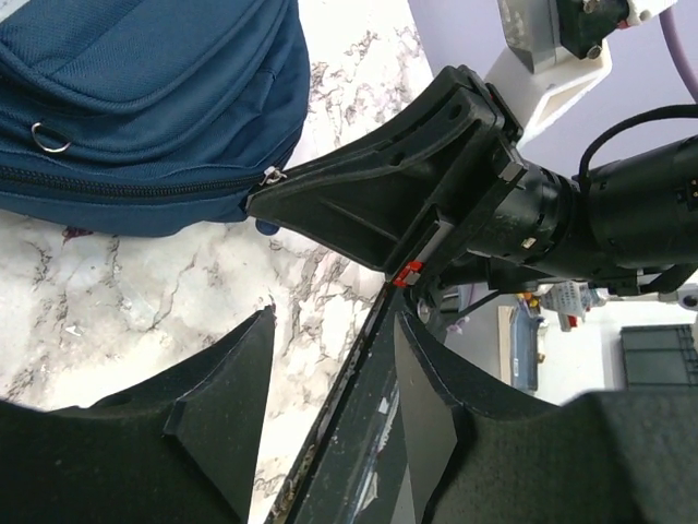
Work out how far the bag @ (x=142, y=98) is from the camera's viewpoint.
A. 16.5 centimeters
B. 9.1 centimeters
A.
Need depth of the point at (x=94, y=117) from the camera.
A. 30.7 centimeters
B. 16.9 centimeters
B.
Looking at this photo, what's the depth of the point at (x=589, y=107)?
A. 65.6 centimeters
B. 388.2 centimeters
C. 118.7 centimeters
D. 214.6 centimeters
A.
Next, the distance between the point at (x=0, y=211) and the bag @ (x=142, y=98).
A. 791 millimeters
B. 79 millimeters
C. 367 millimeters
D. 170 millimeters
B.
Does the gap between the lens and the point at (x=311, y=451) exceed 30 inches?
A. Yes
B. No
B.
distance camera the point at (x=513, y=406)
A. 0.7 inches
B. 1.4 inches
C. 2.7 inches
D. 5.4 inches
C.
